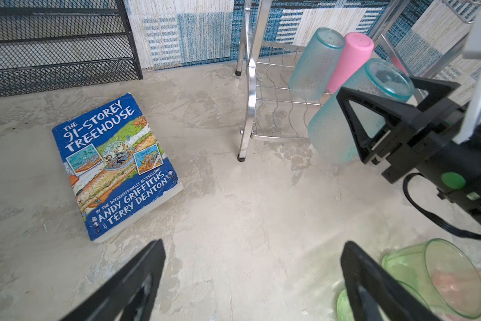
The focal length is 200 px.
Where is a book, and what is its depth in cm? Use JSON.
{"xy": [122, 174], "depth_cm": 30.1}
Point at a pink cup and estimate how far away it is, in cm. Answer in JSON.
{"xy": [359, 45], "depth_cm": 38.5}
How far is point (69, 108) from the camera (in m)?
0.368
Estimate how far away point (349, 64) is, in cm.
40.5
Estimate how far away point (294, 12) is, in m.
0.534
